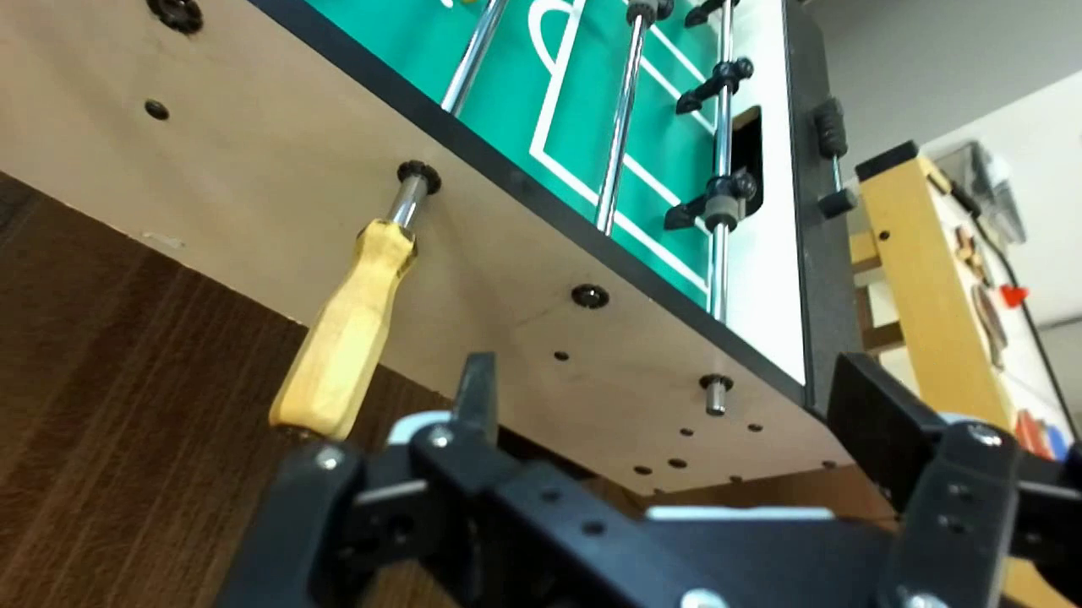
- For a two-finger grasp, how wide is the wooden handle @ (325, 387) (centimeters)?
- That'd be about 3.6 centimeters.
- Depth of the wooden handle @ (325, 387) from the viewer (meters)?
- It's 0.289 meters away.
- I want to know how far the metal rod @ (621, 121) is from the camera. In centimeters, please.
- The camera is 55.6 centimeters from the metal rod @ (621, 121).
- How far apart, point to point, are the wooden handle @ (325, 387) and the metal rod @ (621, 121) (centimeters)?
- Around 37.7 centimeters.
